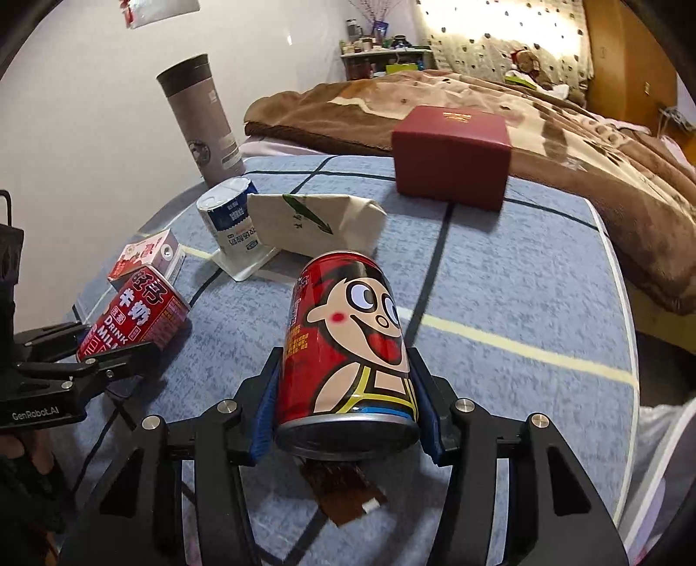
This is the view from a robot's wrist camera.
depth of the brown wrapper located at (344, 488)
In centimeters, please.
9.4 cm.
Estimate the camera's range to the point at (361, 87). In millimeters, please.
645 mm.
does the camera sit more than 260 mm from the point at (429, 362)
Nope.
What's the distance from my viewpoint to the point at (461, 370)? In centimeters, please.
12.3 cm.
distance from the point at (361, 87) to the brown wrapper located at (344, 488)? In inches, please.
35.2 in.
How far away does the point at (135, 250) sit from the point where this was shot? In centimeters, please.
21.0 cm.
